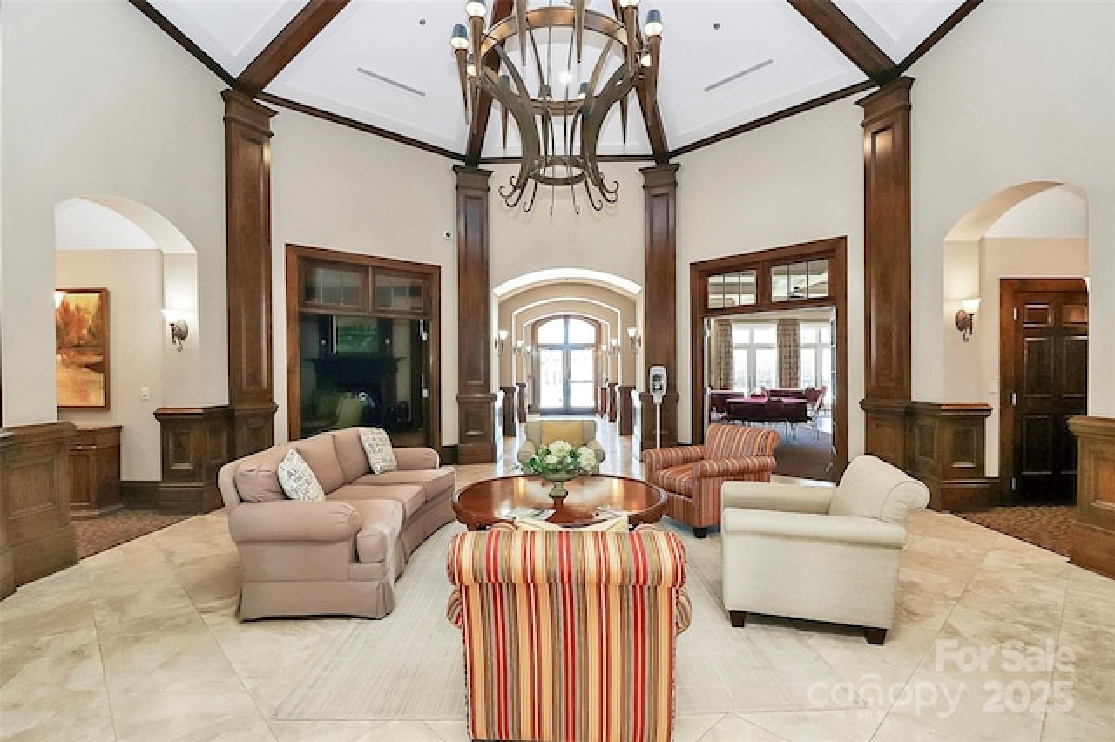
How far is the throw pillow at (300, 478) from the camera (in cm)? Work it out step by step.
Opposite edges: (289, 449), (317, 501)
Physical size: about 35.8 cm
Size in the image = sqrt((317 - 289)^2 + (501 - 449)^2) = 59 px
Focal length: about 560 px
Depth = focal length * physical size / size in the image = 560 * 35.8 / 59 = 339.8 cm
